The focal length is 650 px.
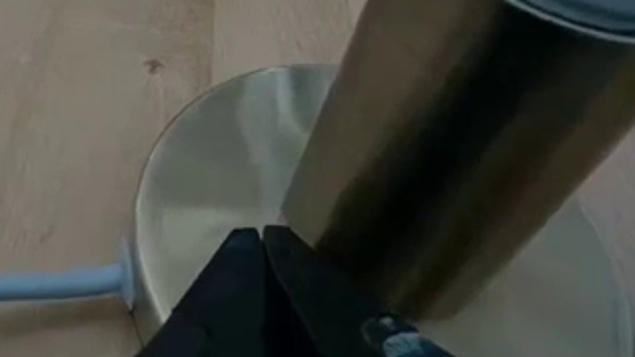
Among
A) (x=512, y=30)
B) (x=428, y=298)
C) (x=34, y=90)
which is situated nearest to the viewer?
(x=512, y=30)

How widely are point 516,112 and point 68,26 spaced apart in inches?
6.38

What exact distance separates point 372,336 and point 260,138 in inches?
3.04

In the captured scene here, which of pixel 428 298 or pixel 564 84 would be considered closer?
pixel 564 84

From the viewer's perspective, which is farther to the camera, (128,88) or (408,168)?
(128,88)

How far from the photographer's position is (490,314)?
5.28 inches

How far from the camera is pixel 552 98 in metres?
0.089

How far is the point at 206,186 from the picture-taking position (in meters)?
0.130

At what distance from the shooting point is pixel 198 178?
0.429 ft

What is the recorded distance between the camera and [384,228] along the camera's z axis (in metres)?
0.111

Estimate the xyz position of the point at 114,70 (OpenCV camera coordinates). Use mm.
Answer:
(-65, -34, 198)

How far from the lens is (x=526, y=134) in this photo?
0.094m

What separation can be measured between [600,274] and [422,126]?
7.3 cm

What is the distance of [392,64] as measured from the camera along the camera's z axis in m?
0.096

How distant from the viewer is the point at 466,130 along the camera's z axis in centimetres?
9.4

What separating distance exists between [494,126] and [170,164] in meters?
0.066

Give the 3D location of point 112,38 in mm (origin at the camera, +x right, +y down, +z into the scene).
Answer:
(-68, -47, 207)

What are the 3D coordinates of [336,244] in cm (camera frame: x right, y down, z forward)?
(0.3, 1.2, 11.9)

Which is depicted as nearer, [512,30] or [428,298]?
[512,30]

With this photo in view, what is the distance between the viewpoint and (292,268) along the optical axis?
0.289 feet

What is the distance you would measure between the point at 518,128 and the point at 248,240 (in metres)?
0.041

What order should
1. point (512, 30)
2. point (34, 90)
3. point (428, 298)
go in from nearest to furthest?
point (512, 30) < point (428, 298) < point (34, 90)

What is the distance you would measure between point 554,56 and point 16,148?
0.139m
